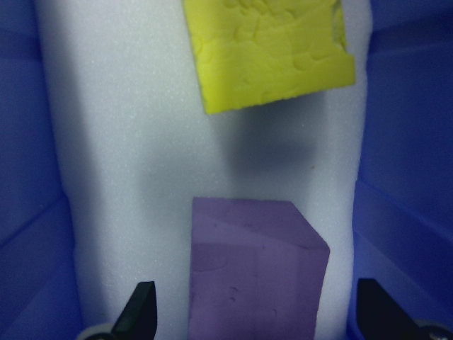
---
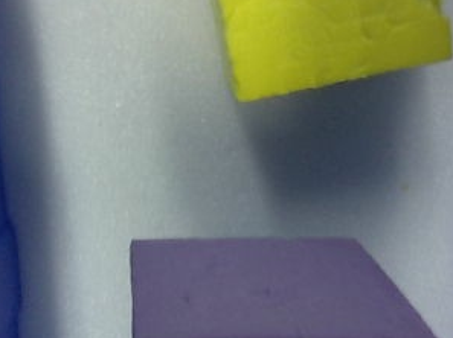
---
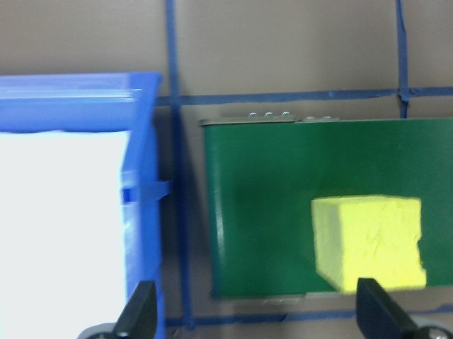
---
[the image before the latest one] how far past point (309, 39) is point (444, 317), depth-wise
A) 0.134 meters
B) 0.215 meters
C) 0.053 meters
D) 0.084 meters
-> D
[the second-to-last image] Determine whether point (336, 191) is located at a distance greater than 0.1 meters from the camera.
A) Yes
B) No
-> A
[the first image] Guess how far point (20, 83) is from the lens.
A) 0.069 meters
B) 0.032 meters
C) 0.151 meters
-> C
